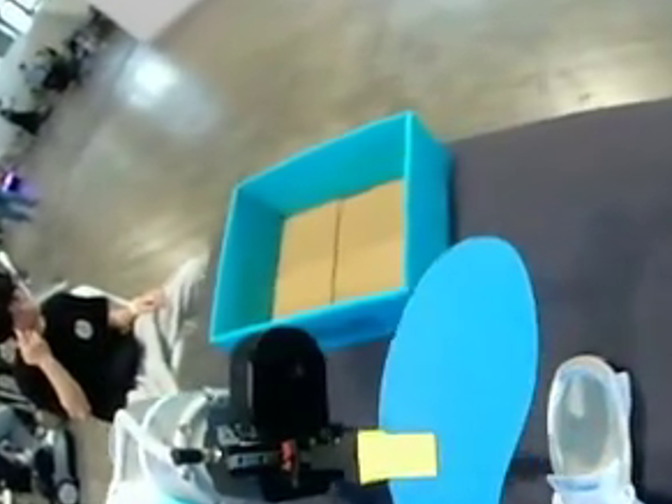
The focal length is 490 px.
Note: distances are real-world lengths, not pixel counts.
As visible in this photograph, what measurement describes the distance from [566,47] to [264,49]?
2.233m

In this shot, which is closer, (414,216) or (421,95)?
(414,216)

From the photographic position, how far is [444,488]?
8.62 inches

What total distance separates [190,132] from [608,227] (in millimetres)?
3356

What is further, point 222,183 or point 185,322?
point 222,183

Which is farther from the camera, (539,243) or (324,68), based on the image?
(324,68)

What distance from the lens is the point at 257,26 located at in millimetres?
3689

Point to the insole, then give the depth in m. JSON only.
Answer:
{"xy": [463, 454], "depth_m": 0.218}

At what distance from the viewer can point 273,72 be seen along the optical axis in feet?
10.102

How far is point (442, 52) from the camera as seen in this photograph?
2.204 m

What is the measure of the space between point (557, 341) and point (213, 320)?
1.770ft

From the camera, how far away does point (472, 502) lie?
0.682 ft

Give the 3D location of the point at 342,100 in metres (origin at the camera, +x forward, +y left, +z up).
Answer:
(2.461, 0.009, 0.781)

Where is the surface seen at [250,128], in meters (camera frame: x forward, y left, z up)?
(2.909, 0.556, 0.759)

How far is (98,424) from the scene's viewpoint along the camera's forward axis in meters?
2.835

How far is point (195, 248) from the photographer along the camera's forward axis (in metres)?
2.738

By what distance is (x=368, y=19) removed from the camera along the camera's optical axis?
2735 millimetres

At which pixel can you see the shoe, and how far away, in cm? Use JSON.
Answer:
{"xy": [594, 477], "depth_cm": 34.4}

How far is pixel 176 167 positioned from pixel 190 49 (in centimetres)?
184.7
